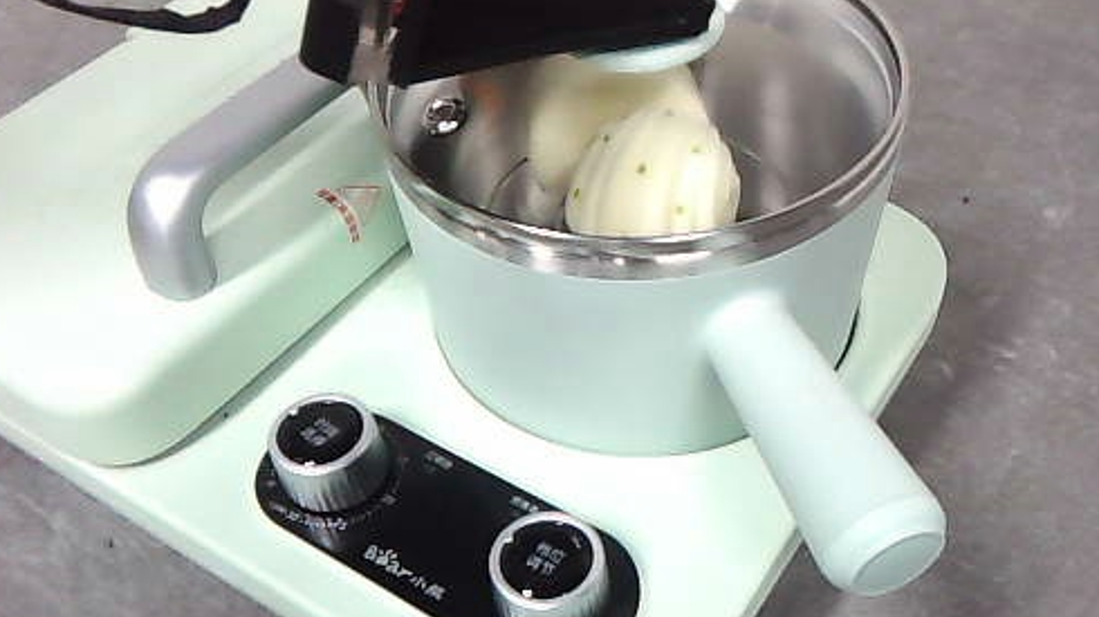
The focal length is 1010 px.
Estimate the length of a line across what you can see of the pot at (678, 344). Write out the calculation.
Actual size: about 14.0 cm
Edges: (447, 358), (874, 243)
Size in pixels = sqrt((874 - 447)^2 + (358 - 243)^2) = 442 px
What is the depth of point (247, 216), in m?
0.34
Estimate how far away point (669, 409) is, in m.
0.31
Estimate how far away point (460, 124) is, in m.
0.34
